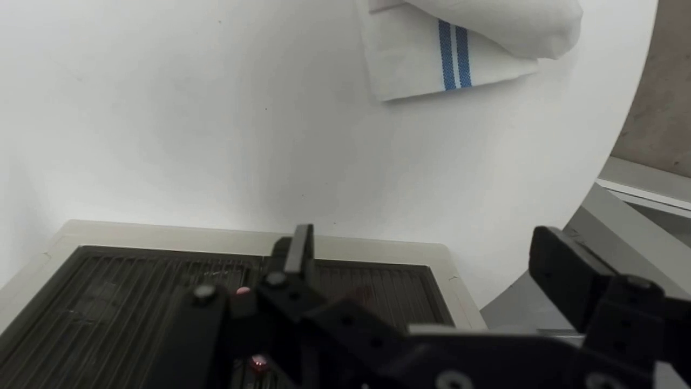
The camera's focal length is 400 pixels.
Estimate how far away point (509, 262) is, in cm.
53.7
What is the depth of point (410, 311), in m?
0.413
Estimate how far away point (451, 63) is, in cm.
37.6
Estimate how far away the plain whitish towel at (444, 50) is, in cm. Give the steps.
Physical size ≈ 17.3 cm
Opposite edges: (364, 50), (567, 50)
Size in pixels = 567 − 364 = 203 px
Distance = focal length × physical size / size in pixels = 400 × 17.3 / 203 = 34.1 cm
